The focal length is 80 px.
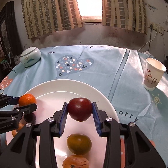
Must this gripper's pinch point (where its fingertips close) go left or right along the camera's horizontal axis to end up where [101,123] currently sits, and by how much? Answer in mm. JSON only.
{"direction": "right", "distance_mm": 22}

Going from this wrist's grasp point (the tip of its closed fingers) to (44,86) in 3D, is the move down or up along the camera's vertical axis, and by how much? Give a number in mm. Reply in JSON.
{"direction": "up", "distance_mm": 30}

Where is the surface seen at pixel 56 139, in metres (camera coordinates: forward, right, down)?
(0.125, -0.055, 0.113)

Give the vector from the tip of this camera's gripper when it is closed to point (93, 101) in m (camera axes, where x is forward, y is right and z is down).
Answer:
(0.039, 0.025, 0.001)

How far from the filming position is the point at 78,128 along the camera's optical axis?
0.14 metres

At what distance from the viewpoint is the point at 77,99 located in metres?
0.12

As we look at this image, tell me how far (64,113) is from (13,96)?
0.28 m

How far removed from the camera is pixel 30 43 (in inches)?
40.02

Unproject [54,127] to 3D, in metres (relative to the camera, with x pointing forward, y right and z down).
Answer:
(0.066, -0.029, 0.043)

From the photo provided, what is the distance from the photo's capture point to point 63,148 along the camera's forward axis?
111 mm

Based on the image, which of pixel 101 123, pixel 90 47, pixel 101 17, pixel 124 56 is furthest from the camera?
pixel 101 17

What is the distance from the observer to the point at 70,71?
286 millimetres

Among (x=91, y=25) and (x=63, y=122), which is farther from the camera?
(x=91, y=25)

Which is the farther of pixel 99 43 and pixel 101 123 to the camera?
pixel 99 43

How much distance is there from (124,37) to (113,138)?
0.94m

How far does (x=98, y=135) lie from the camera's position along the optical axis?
0.13 metres

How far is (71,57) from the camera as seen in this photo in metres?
0.35

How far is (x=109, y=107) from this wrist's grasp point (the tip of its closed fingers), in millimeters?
56

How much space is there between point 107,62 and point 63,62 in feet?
0.62

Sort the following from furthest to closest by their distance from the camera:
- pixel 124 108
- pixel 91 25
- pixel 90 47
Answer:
pixel 91 25
pixel 90 47
pixel 124 108

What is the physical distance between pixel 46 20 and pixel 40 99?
948 mm

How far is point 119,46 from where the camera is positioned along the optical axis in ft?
2.55

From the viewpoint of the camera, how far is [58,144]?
0.383 ft

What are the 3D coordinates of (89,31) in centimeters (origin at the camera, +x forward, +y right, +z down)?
(75.8, 6.8, -58.8)

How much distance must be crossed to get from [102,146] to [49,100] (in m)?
0.17

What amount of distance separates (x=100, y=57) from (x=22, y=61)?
420mm

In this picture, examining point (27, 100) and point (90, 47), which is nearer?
point (27, 100)
